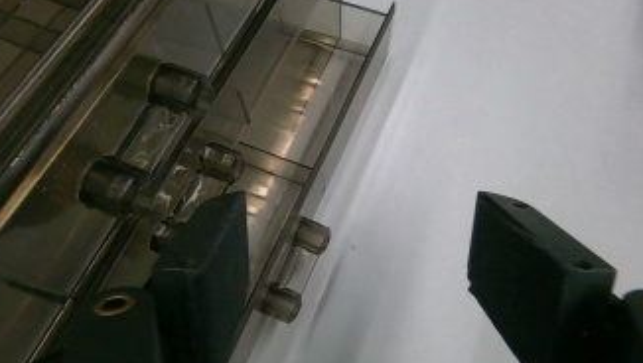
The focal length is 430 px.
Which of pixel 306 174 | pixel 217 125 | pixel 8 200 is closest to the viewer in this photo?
pixel 8 200

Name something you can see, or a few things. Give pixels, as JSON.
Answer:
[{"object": "little clear handle", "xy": [294, 271]}]

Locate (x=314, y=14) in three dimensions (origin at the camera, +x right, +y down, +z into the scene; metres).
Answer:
(-0.003, -0.071, 0.184)

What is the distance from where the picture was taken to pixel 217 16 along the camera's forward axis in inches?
4.26

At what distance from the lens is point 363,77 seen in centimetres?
19.3

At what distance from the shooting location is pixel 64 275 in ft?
0.280

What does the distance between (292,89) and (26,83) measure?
136 mm

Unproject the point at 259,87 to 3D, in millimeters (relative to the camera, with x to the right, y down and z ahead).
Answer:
(-21, -32, 147)

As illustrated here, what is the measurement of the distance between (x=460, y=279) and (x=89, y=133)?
0.135 meters

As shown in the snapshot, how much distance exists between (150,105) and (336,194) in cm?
10.0

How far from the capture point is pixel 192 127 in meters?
0.113

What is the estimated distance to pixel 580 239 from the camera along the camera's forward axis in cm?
16.7

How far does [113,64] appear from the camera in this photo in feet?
0.260

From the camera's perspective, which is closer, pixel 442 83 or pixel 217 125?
pixel 217 125

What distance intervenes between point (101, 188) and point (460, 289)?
13.0 cm

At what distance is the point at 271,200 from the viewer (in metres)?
0.178

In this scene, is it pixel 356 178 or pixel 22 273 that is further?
pixel 356 178

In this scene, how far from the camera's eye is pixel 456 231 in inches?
6.70
